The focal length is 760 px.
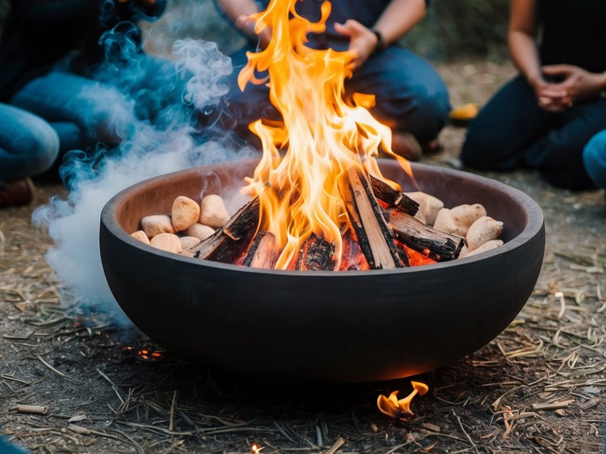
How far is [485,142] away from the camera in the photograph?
14.7 ft

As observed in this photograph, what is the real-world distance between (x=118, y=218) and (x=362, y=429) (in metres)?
0.95

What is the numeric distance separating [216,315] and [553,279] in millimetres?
1808

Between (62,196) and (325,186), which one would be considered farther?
(62,196)

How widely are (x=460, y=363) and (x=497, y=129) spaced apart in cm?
236

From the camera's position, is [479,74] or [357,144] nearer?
[357,144]

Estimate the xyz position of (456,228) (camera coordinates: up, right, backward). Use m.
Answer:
(0.00, 0.52, -2.57)

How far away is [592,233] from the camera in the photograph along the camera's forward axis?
3.70 metres

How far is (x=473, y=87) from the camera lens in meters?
6.81

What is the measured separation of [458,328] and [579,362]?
784mm

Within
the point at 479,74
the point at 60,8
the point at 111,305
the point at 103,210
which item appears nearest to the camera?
the point at 103,210

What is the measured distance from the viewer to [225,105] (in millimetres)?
4267

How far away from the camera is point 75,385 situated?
7.65 ft

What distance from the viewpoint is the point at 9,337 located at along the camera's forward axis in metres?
2.64

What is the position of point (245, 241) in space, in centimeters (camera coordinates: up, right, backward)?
(-5, -18, -235)

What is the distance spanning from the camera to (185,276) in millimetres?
1910

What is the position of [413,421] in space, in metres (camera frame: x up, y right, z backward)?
(-0.54, 0.31, -2.14)

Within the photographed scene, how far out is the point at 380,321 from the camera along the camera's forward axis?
187 cm

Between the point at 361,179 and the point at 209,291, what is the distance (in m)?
0.69

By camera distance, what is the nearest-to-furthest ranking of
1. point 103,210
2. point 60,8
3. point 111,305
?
1. point 103,210
2. point 111,305
3. point 60,8

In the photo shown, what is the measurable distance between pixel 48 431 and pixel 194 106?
237cm

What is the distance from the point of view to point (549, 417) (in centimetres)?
219

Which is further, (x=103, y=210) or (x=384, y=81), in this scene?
(x=384, y=81)
